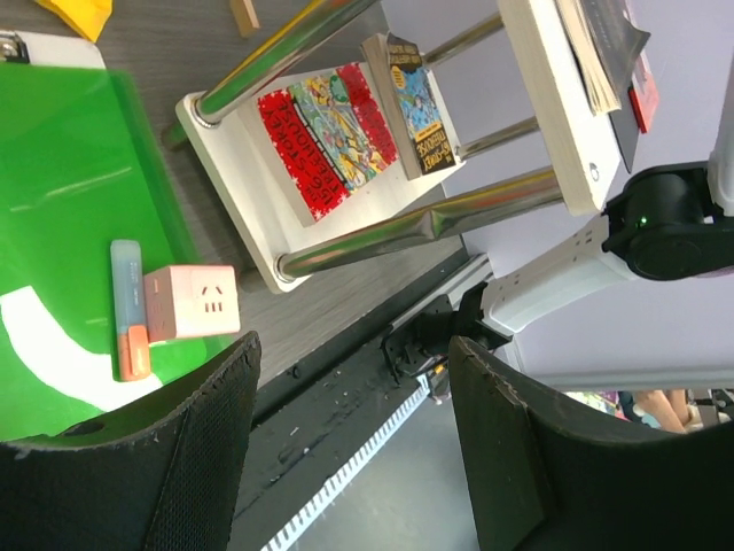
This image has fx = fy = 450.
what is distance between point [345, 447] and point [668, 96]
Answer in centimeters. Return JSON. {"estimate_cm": 70.6}
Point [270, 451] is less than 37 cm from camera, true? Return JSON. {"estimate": false}
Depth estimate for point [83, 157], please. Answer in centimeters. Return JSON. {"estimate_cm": 37.5}
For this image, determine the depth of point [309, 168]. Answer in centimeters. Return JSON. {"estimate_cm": 46.3}
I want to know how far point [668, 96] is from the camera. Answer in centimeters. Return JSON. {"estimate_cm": 68.9}
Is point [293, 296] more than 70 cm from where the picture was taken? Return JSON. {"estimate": false}
